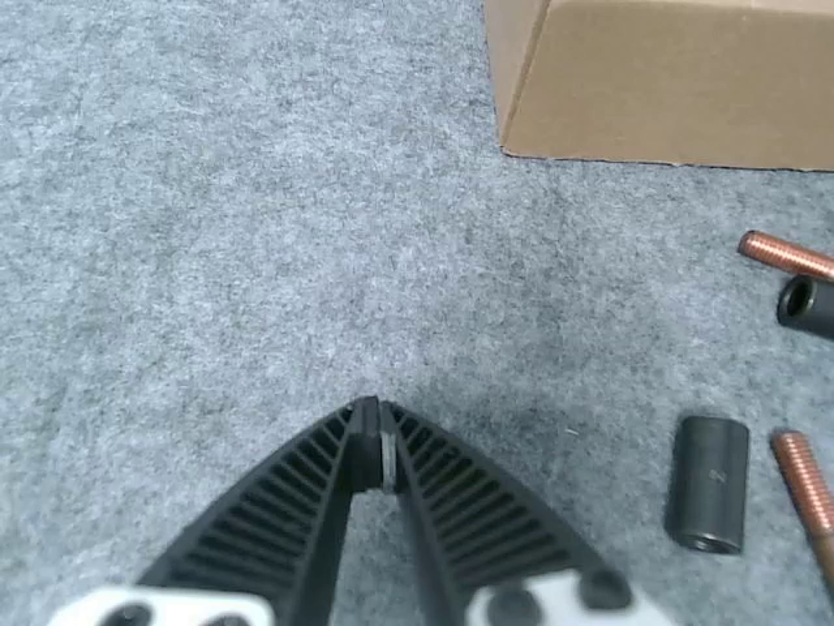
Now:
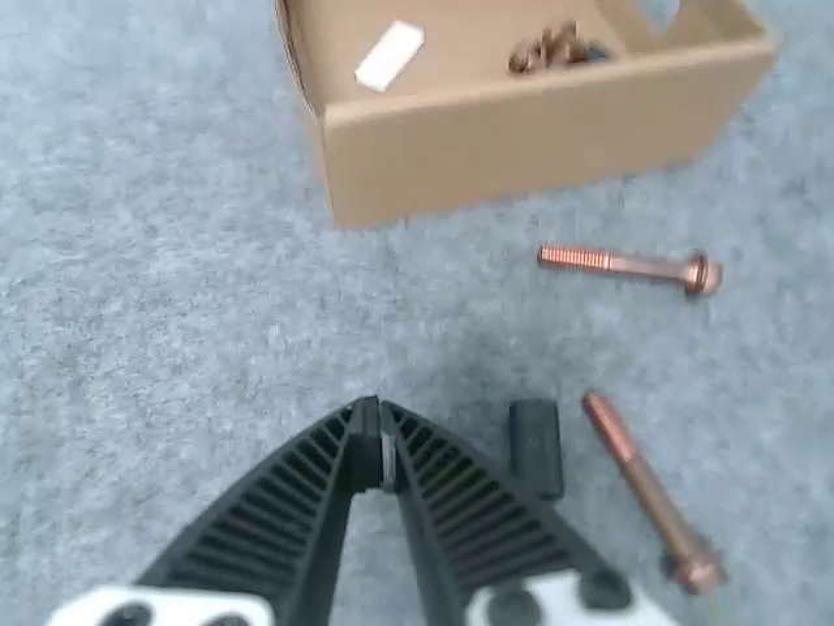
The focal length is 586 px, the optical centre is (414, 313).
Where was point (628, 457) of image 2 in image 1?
[827, 528]
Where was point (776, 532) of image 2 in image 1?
out of view
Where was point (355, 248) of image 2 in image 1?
[517, 181]
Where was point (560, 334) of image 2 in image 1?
[755, 347]
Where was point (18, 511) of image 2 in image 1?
[70, 388]
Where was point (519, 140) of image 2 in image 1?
[771, 90]
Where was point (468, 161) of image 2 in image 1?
[696, 102]
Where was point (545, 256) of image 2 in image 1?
[752, 243]
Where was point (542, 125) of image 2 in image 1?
[810, 78]
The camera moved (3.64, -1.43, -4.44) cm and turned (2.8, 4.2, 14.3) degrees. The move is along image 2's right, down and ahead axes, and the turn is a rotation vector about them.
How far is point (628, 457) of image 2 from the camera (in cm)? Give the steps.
Match in image 1: (827, 528)
Lens distortion: small
Corrected for the turn = (827, 528) rotated by (-2.8, -4.2, -14.3) degrees = (813, 449)
Shift in x = 813 - 628 = 185 px
Pixels from centre = 813 - 414 = 399 px
Depth = (focal length × move right - pixels from centre × move ahead) / shift = (586 × 3.64 - 399 × (-4.44)) / 185 = (2133.04 - (-1771.56)) / 185 = 3904.6 / 185 = 21.1 cm
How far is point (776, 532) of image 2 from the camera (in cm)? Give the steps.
Match in image 1: out of view, so can't triangulate
Depth ≈ 21.0 cm
